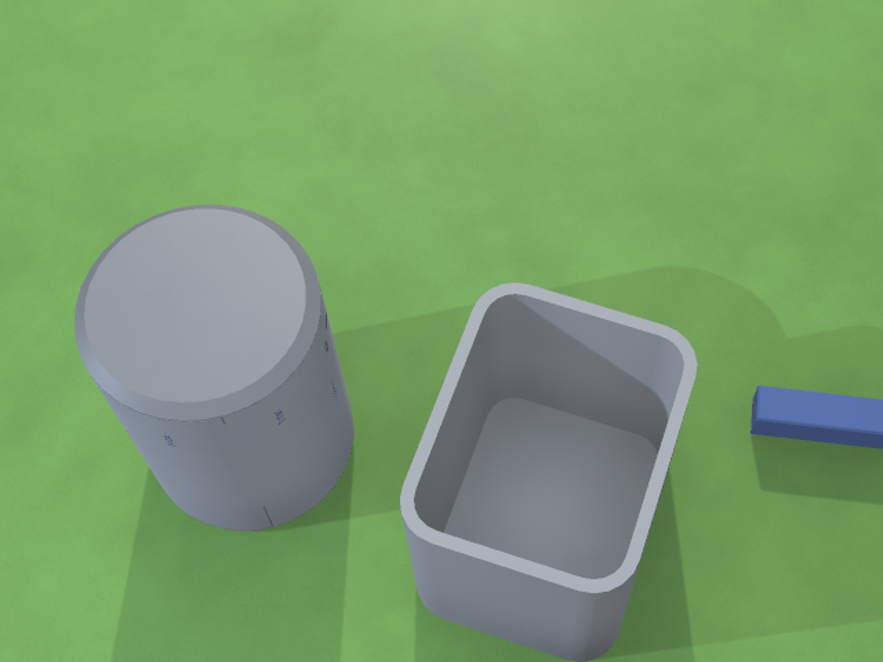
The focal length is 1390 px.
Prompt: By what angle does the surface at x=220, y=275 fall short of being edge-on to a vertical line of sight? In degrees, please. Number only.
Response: 90

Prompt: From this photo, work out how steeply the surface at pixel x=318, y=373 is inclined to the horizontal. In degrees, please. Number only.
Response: 90

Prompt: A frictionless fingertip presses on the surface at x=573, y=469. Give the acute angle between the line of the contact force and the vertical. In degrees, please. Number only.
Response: 0

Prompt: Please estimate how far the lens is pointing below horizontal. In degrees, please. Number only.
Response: 63

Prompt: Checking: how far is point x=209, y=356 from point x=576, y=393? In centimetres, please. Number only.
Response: 14.6

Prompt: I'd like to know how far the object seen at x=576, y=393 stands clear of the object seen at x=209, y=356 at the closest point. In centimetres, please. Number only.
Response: 3.8

